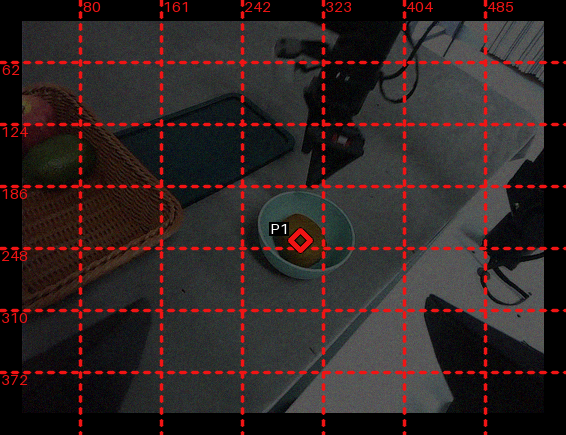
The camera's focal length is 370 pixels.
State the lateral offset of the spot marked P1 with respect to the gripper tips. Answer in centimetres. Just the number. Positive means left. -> -1.2
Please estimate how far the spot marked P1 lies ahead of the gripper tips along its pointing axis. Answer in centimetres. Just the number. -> 30.6
